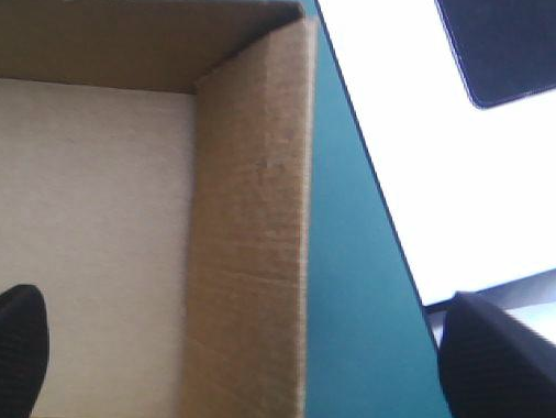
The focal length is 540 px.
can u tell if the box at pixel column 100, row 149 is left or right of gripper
left
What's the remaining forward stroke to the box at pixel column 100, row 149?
177 millimetres
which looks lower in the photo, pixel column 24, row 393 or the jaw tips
pixel column 24, row 393
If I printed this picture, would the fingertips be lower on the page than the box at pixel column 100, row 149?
yes
